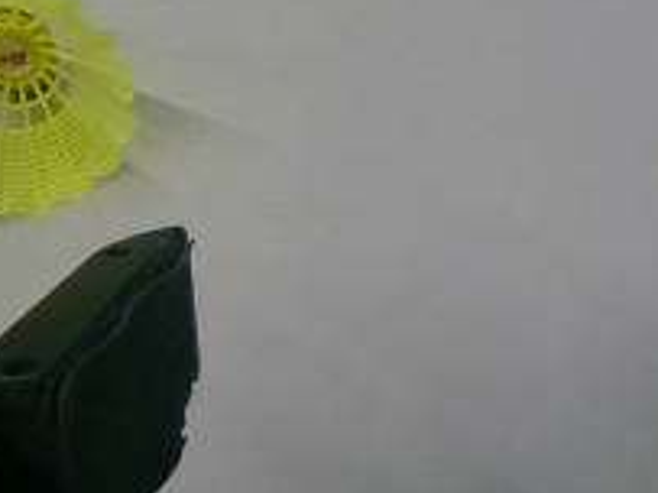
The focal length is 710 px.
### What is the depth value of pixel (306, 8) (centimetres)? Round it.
Around 25 centimetres.

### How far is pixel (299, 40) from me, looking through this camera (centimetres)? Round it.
Pixel (299, 40) sits about 24 centimetres away.

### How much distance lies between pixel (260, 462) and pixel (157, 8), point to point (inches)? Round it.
~7 inches

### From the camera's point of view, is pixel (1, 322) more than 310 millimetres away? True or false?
False.

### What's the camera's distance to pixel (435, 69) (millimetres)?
Around 218 millimetres.

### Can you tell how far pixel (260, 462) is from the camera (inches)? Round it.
6 inches.

